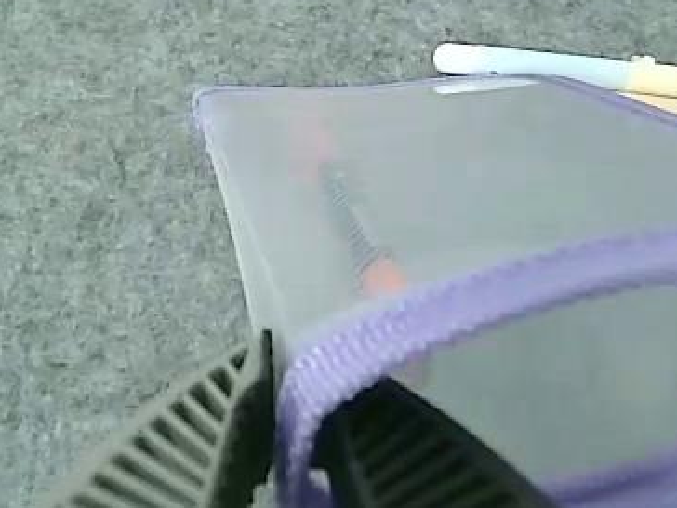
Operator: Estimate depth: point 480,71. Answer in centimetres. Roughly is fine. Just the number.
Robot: 31
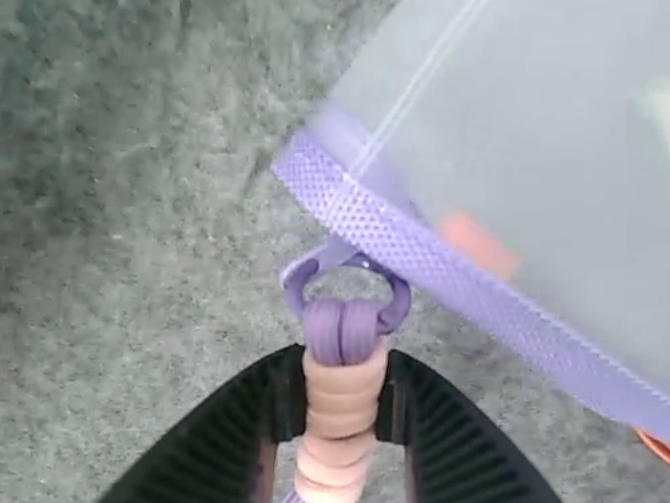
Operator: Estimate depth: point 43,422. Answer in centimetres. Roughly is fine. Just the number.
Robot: 23
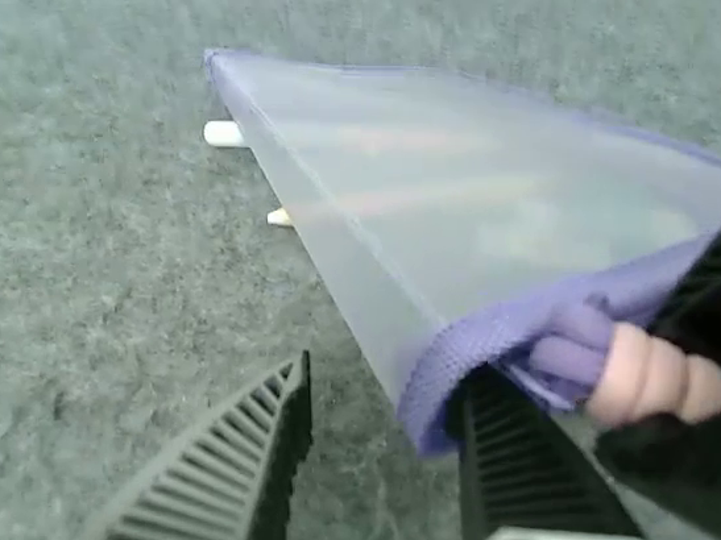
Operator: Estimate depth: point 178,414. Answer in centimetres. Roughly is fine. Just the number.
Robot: 20
